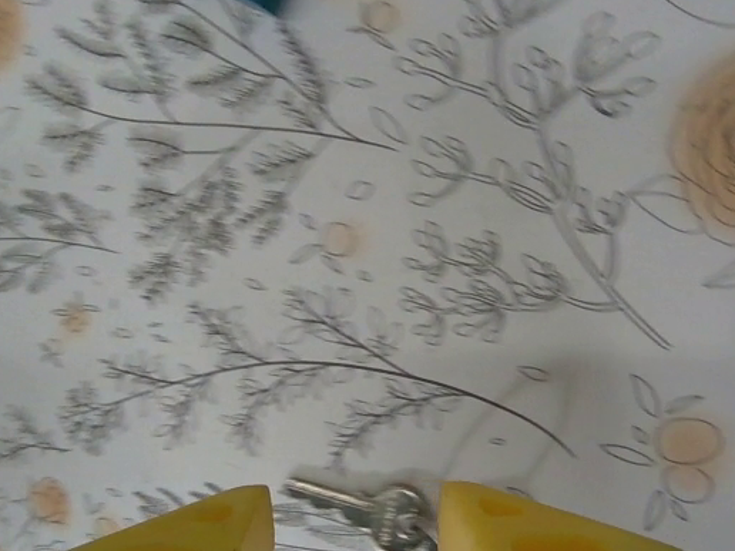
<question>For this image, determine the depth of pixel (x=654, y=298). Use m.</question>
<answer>0.123 m</answer>
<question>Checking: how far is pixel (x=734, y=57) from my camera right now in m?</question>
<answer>0.115 m</answer>
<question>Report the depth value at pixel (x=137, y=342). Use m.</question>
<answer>0.170 m</answer>
